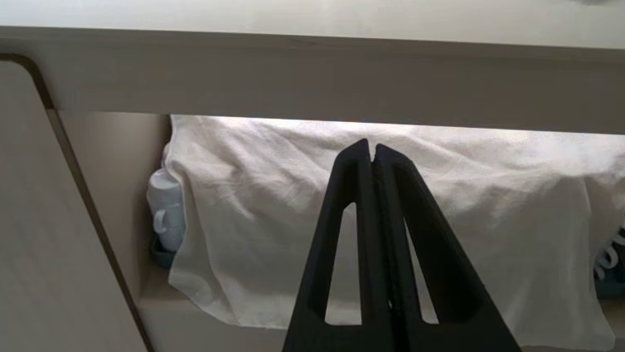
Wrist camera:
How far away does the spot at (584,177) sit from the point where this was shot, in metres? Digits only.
0.777
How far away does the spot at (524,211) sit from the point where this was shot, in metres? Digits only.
0.796
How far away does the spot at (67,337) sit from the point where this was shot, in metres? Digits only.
0.943
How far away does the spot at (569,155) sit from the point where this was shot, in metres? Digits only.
0.803
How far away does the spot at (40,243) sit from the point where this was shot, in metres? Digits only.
0.771
